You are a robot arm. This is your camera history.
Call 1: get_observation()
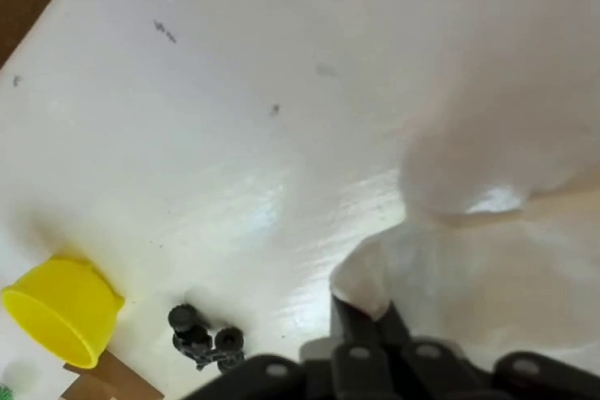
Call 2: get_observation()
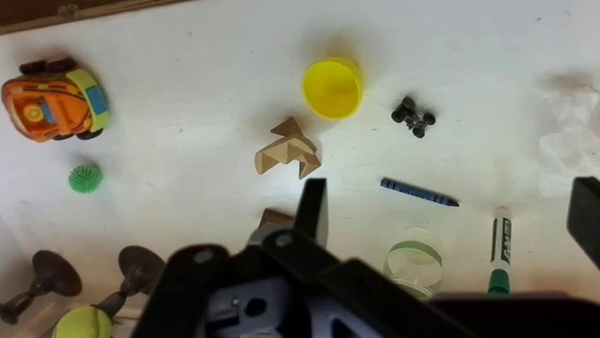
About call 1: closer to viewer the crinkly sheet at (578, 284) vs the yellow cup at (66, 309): The crinkly sheet.
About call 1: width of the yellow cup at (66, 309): 5 cm.
